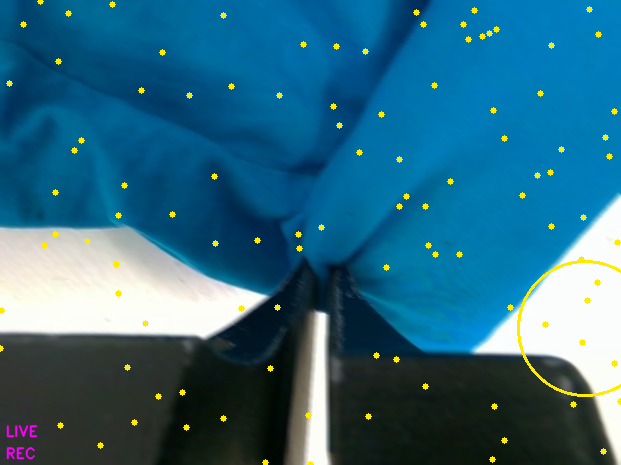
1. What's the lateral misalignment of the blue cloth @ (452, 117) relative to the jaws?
About 0.036 m right.
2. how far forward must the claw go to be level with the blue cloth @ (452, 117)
0.013 m ahead.
